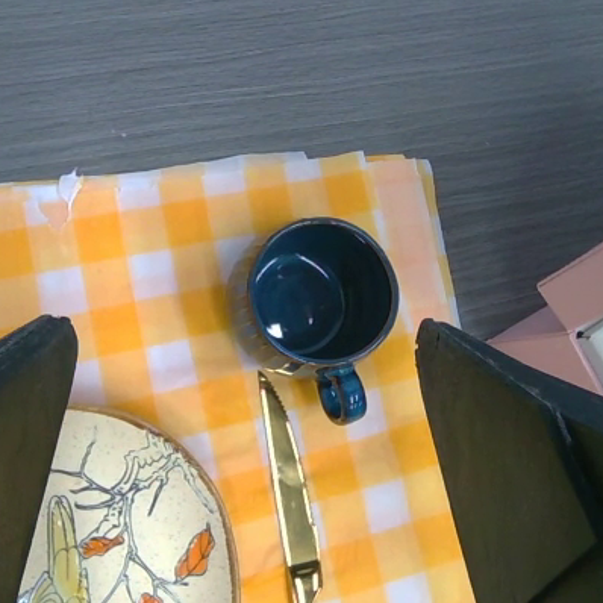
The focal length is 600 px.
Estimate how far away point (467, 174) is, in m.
0.391
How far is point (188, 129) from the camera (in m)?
0.360
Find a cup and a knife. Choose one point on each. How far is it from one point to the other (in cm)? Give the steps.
Cup: pixel (314, 285), depth ≈ 34.7 cm
Knife: pixel (297, 531), depth ≈ 32.0 cm
Gap across the image ≈ 13.2 cm
Depth gap = 34.7 − 32.0 = 2.7 cm
Distance = √(gap across the image² + depth gap²) = √(13.2² + 2.7²) = 13.5 cm
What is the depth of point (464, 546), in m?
0.118
